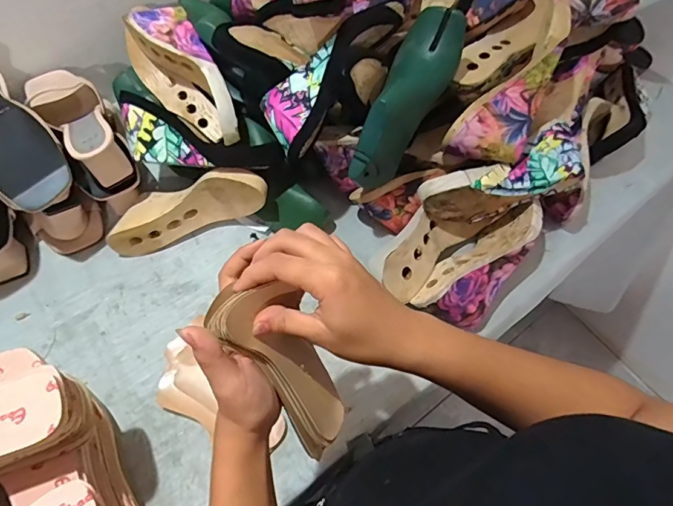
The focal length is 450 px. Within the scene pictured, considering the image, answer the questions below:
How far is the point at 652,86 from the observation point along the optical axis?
0.781m

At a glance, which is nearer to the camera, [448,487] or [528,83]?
[448,487]

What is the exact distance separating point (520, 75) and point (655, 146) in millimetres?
330

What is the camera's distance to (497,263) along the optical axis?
22.19 inches

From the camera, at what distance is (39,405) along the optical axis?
1.229ft

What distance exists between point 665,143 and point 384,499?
764 millimetres

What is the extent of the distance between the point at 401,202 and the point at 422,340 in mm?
341

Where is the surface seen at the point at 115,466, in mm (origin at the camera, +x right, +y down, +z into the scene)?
(-236, 227, 486)

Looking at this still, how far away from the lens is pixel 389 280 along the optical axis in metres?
0.542

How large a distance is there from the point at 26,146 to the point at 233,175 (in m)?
0.251

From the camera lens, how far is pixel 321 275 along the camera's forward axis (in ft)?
0.950

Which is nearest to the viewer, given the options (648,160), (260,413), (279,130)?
(260,413)

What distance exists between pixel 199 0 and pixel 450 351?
0.716 metres

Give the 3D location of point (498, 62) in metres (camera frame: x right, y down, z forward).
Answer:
(0.212, -0.250, 0.583)

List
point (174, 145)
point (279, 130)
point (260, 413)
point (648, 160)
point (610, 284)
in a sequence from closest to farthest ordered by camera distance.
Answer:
point (260, 413) → point (279, 130) → point (174, 145) → point (648, 160) → point (610, 284)

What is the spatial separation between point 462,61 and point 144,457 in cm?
62.0

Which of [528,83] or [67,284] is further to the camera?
[67,284]

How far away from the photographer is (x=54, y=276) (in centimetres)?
63.2

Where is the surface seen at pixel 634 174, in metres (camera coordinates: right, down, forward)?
(0.464, -0.122, 0.695)

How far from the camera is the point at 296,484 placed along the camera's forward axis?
513mm

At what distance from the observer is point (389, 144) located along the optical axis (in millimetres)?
541

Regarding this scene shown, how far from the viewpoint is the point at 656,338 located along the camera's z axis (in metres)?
1.147

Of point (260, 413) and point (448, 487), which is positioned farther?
point (260, 413)
